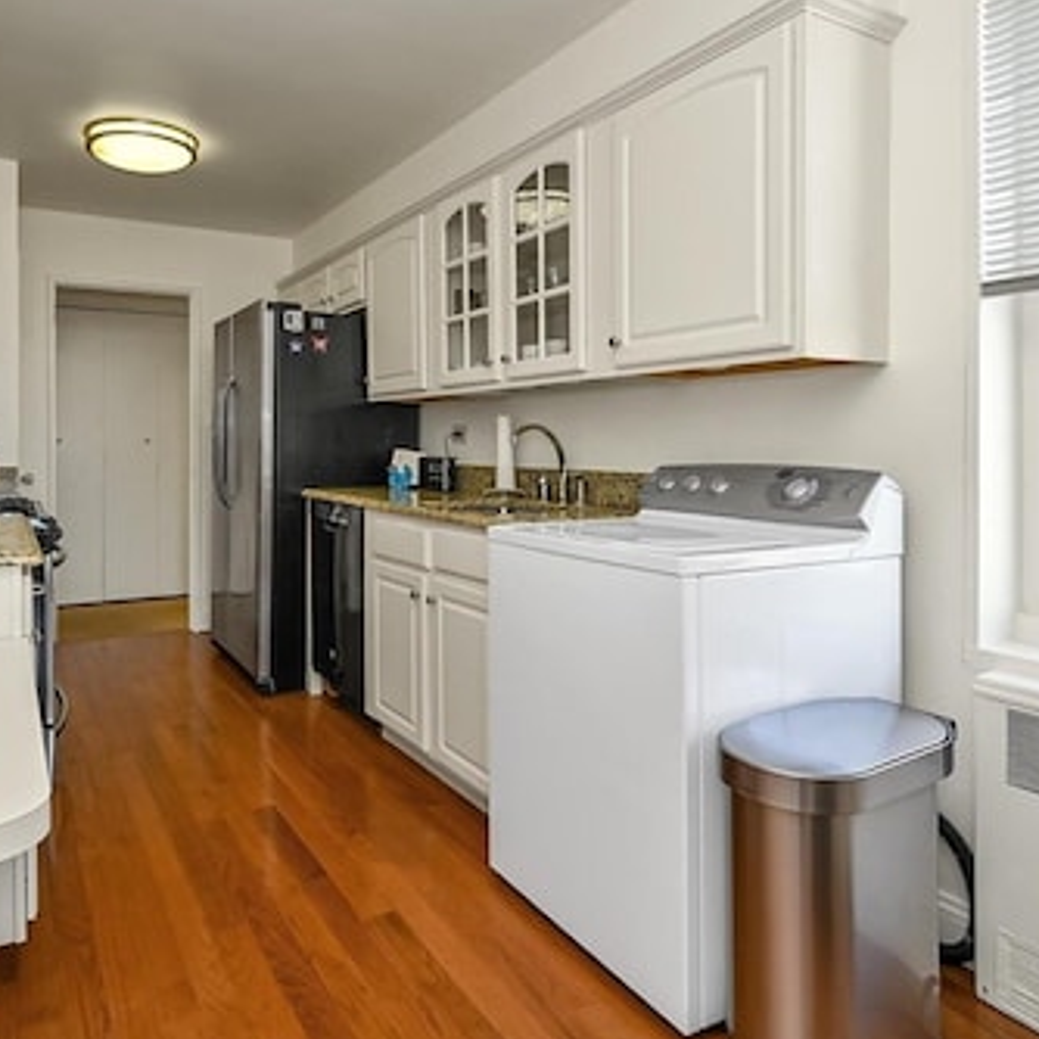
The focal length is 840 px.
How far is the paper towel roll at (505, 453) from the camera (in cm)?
321.5
